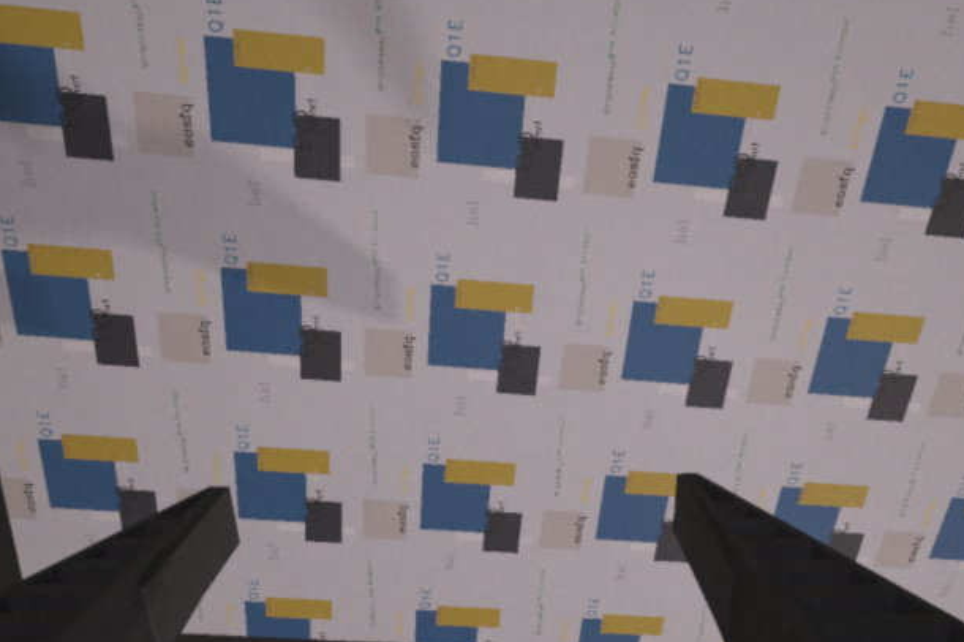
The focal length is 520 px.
Prompt: From the wrist cam's point of view, where is the sheet of paper located at x=533, y=245 relative to the gripper's aim, horizontally and vertically? Reply in plain English.
Response: 0.016 meters to the right and 0.042 meters up to line up with the sheet of paper located at x=533, y=245.

Prompt: Is the spot at pixel x=922, y=214 on the gripper's right or left side? Tell me briefly.
Response: Looks like right.

Prompt: Compared with the jaws, is the spot at pixel x=930, y=361 on the left or the right? Answer in a sentence.
Response: For the spot at pixel x=930, y=361, it's right.

